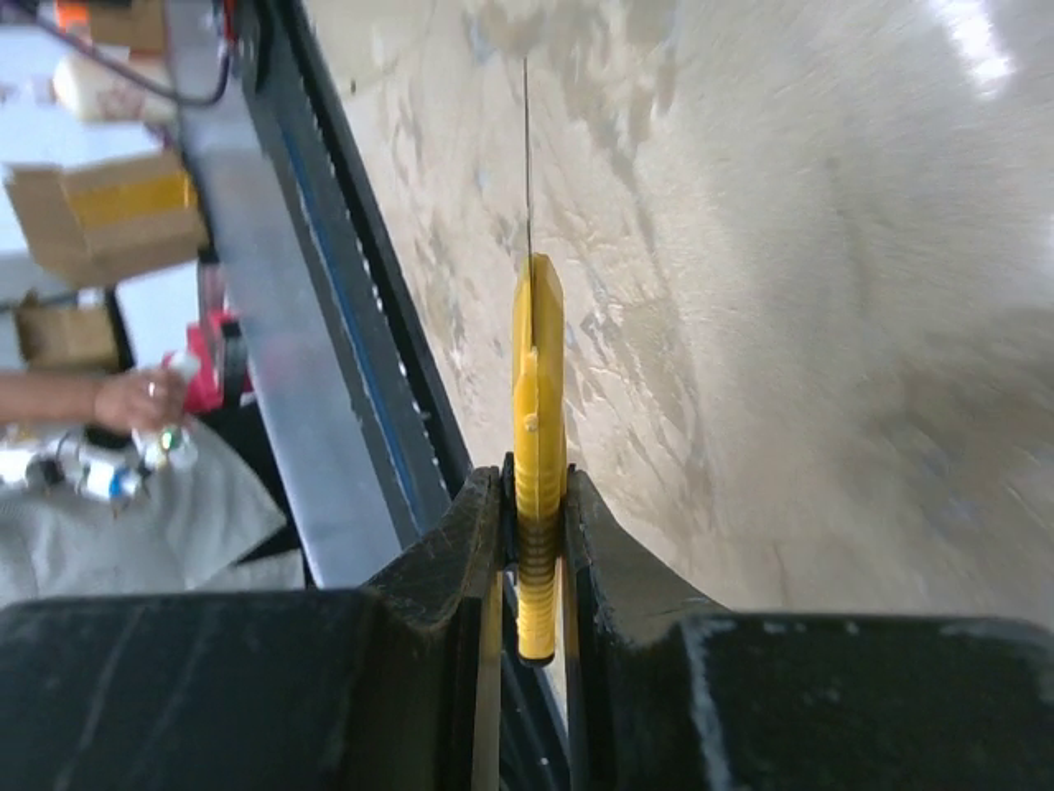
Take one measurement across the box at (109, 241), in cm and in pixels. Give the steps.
Physical size ≈ 15.5 cm
Edge pixels: (101, 166), (114, 284)
Size in pixels = √((114 − 101)² + (284 − 166)²) = 119 px
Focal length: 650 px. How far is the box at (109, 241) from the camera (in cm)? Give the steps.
Distance from the camera = focal length × physical size / size in pixels = 650 × 15.5 / 119 = 84.7 cm
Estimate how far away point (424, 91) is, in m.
0.28
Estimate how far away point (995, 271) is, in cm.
11.2
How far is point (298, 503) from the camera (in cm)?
77.9
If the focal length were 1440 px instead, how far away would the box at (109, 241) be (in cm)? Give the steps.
Distance from the camera = focal length × physical size / size in pixels = 1440 × 15.5 / 119 = 187.6 cm
